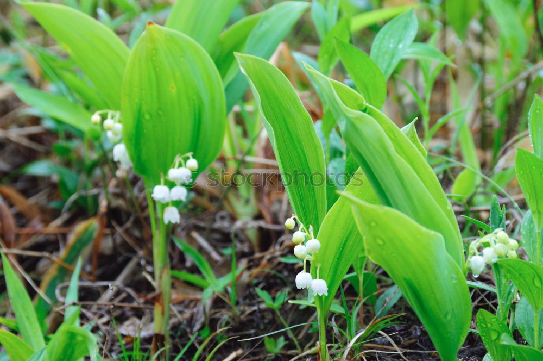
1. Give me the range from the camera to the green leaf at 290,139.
That's 45.4 cm.
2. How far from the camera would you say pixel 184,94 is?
About 51.0 cm from the camera.
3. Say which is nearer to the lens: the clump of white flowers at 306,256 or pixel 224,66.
The clump of white flowers at 306,256 is in front.
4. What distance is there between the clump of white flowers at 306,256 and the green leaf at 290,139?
Just about 7.6 cm.
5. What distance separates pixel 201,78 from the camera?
Maybe 51.0 cm.
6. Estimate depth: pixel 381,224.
Pixel 381,224 sits about 37.3 cm away.
